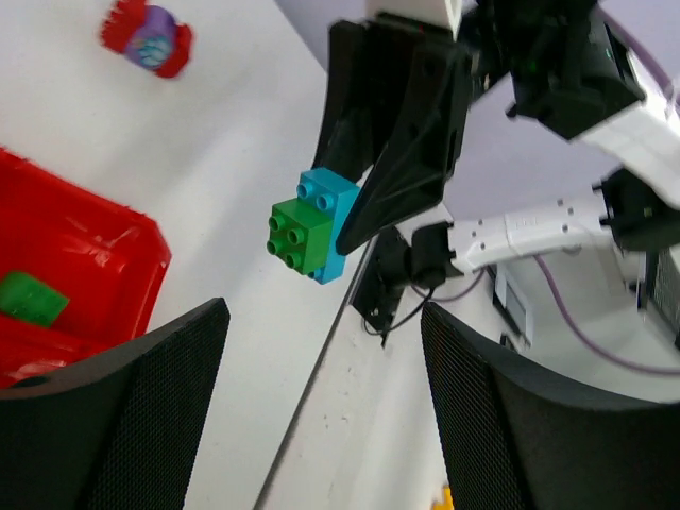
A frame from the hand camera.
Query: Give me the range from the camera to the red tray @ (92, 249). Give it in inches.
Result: 14.8
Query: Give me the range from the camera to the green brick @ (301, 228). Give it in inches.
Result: 8.7
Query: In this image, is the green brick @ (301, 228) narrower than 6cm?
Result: Yes.
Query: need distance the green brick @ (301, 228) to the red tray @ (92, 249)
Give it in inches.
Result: 10.1
